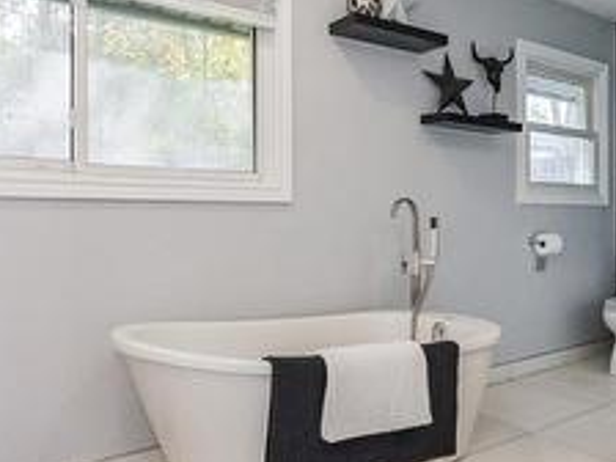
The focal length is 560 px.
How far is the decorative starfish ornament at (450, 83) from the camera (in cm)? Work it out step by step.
Opposite edges: (446, 51), (446, 113)
Physical size ≈ 33.1 cm
Apparent size = 113 - 51 = 62 px
Distance = focal length × physical size / apparent size = 560 × 33.1 / 62 = 299.0 cm
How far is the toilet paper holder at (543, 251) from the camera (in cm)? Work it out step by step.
Opposite edges: (542, 231), (542, 271)
Physical size ≈ 24.9 cm
Apparent size = 271 - 231 = 40 px
Distance = focal length × physical size / apparent size = 560 × 24.9 / 40 = 348.6 cm
